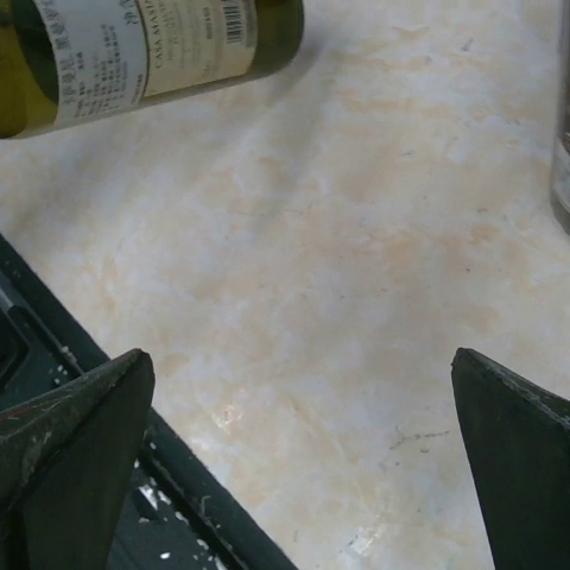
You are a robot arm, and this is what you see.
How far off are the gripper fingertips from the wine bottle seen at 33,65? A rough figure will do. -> 0.16 metres.
